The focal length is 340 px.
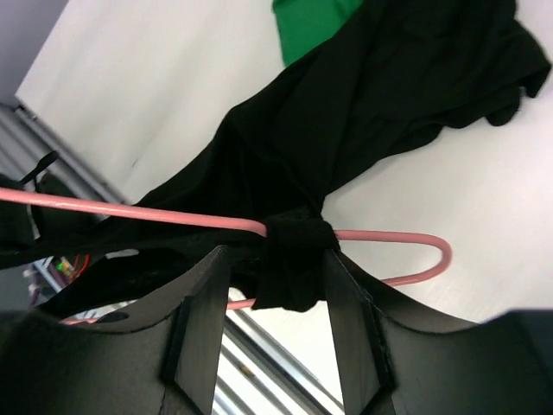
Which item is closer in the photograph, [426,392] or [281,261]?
[426,392]

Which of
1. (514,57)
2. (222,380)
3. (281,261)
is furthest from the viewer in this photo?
(222,380)

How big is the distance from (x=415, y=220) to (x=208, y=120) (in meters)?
0.26

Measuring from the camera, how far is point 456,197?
30.6 centimetres

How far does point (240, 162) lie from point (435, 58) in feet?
0.69

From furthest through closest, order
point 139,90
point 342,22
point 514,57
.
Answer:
1. point 139,90
2. point 342,22
3. point 514,57

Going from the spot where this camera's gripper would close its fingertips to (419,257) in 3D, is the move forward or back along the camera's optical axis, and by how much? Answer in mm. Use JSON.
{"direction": "forward", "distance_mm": 162}

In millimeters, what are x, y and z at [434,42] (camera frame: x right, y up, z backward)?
(144, 158, -313)

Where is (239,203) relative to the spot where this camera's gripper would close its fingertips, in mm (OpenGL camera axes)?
(-40, 27, -203)

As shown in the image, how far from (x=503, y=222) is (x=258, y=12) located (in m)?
0.35

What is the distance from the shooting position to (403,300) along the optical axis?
8.8 centimetres

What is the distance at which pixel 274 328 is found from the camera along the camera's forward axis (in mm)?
349

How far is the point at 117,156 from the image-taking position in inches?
17.65

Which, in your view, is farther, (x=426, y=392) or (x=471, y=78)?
(x=471, y=78)

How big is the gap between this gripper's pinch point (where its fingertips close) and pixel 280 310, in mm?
215

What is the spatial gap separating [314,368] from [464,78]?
0.30 meters

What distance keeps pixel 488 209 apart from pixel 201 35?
1.253 feet

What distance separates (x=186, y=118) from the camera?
41.7 centimetres

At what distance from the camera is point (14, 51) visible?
0.54m

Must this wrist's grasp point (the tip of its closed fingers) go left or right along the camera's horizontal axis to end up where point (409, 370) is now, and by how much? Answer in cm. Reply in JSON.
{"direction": "right", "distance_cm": 2.3}

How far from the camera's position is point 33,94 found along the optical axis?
522 millimetres

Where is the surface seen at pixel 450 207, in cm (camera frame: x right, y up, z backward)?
(15.6, 0.3, -30.7)

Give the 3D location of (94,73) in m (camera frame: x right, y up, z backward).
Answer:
(-0.267, 0.199, -0.482)

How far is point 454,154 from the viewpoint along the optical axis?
0.31 meters

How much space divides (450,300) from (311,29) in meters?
0.30

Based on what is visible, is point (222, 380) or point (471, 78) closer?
point (471, 78)

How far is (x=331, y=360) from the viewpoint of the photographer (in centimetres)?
32.6
